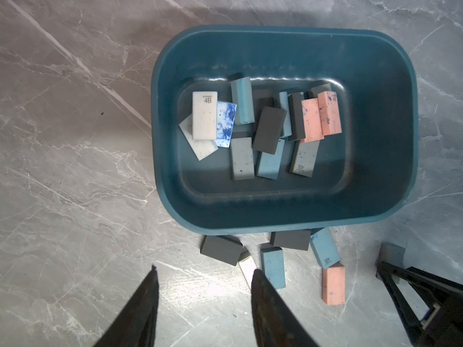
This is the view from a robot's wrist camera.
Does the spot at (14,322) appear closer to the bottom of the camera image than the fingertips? Yes.
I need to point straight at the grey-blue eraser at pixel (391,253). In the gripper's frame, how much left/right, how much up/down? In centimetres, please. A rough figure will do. Go 24 cm right and 12 cm down.
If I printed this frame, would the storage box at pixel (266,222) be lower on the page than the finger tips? No.
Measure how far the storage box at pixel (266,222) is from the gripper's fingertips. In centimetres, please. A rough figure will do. About 10 cm straight-line.
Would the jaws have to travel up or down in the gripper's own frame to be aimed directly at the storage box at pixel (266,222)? Go down.
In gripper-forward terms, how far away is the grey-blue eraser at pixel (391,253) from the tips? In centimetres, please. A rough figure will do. Estimated 12 cm.
